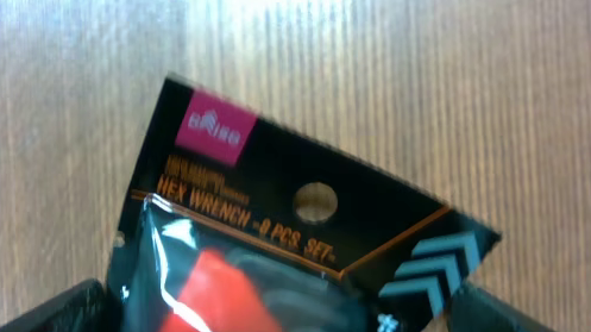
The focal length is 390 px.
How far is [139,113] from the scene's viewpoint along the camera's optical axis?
0.096 meters

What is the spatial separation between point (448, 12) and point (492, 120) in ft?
0.098

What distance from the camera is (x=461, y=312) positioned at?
0.298 feet

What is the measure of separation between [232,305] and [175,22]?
0.228 ft

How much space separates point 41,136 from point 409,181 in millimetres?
95

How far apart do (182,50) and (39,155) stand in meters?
0.045

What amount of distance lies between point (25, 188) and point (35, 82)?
0.089ft

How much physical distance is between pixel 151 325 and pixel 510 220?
0.296 ft

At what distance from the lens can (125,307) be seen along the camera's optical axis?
8.4 centimetres

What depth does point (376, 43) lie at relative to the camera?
9.8 centimetres

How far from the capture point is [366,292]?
0.089 meters

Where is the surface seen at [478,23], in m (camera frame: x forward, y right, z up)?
(0.099, 0.047, 0.036)

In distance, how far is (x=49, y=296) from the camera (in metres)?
0.096

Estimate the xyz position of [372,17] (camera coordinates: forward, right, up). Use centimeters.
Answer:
(9.8, 2.0, 3.8)

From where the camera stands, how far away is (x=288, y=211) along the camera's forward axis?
0.088 meters

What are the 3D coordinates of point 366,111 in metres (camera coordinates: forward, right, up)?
(0.099, 0.018, 0.014)

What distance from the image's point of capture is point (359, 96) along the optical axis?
3.87 inches

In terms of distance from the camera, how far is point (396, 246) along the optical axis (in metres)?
0.090
